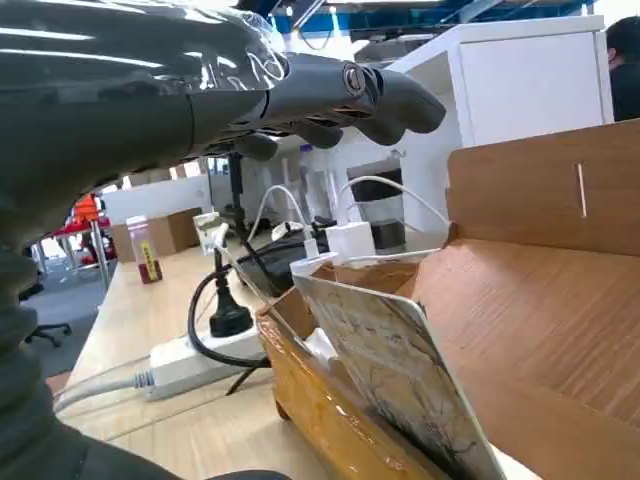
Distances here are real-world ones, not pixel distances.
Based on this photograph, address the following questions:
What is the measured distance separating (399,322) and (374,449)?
0.07 m

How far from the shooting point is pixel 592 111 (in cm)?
44.4

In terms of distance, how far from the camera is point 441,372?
8.4cm

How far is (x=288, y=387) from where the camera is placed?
224 millimetres

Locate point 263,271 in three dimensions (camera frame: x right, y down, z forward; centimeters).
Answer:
(-6.8, 3.8, 52.2)

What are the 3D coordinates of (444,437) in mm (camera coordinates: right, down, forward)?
(30, 47, 101)

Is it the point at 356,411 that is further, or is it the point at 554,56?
the point at 554,56

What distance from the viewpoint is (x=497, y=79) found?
1.301 ft

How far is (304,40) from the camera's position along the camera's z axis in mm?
3875

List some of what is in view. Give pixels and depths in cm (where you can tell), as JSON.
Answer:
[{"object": "patterned card", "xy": [389, 366], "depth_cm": 10.3}, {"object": "open wooden box", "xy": [600, 300]}]

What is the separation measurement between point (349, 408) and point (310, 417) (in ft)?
0.18

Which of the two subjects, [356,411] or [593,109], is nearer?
[356,411]

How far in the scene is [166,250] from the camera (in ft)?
4.11

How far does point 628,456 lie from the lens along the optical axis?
123mm

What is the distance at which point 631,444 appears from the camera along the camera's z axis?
125 mm

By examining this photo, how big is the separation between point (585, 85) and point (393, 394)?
463 millimetres

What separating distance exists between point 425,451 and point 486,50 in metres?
0.38
